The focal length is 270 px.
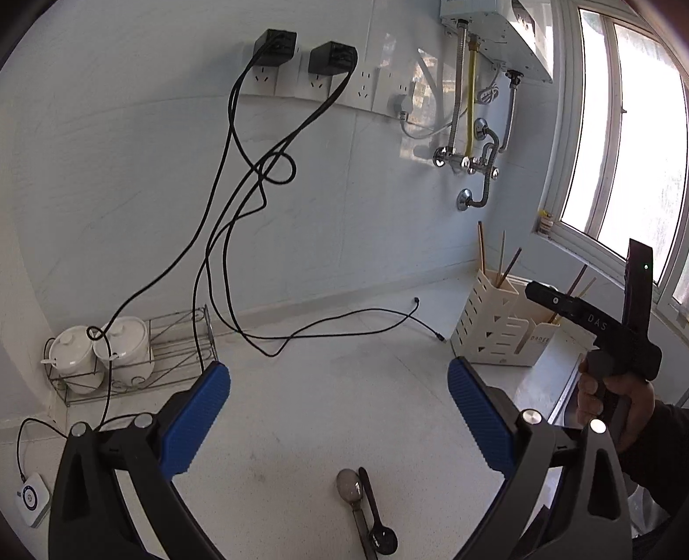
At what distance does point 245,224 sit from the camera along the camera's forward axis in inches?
15.73

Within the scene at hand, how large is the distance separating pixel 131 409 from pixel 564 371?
2.860 feet

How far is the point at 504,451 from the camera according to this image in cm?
5.9

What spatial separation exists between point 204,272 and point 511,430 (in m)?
0.44

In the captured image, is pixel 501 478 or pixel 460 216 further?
pixel 460 216

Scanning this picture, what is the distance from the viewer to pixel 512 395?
0.40 metres

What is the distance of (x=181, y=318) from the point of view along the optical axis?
0.40 metres

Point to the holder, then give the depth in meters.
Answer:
(502, 328), 0.425 meters

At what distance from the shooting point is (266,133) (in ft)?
1.12

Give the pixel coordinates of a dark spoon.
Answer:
(378, 521)

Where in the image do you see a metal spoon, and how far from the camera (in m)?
(352,488), 0.254 m

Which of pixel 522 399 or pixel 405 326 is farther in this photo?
pixel 405 326

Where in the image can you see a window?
(629, 147)

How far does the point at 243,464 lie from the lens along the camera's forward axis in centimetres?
26.1

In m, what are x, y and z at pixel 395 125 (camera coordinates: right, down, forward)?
(0.097, -0.291, 0.445)

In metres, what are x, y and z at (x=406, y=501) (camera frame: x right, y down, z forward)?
(0.078, 0.269, 0.241)

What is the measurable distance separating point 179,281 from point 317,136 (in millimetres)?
319

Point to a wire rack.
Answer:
(168, 350)

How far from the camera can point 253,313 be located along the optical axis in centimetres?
48.0

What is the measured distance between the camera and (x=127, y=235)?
0.30 metres

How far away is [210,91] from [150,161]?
0.409 ft

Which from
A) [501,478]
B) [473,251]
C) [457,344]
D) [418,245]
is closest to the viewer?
[501,478]
